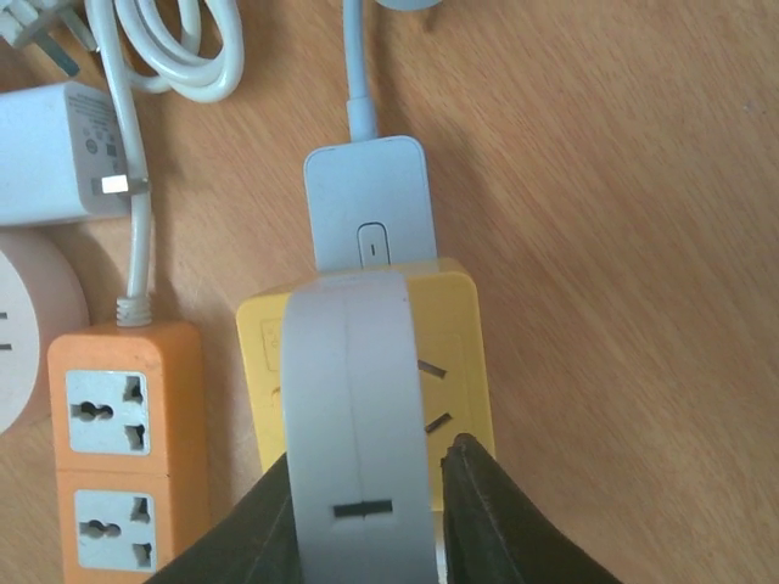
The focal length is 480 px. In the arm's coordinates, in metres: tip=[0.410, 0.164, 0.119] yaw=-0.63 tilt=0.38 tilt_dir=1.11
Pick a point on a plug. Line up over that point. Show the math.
Plug: pixel (41, 297)
Where the gripper would land: (389, 457)
Offset right in the image: about -0.146 m
Offset up in the image: about 0.024 m
Image right, in the arm's axes = (cos(yaw), sin(yaw)) = (cos(-0.63), sin(-0.63)) = (0.808, -0.589)
Image up, in the arm's axes = (-sin(yaw), cos(yaw)) = (0.589, 0.808)
Move = offset right * image right + offset up * image up = -0.146 * (0.808, -0.589) + 0.024 * (0.589, 0.808) = (-0.104, 0.105) m
New position = tip + move = (0.410, 0.164) + (-0.104, 0.105) = (0.306, 0.269) m
Distance to move = sqrt((-0.104)^2 + 0.105^2) = 0.148 m
Lined up before moving (within 0.02 m)? 0.148 >= 0.02, so no
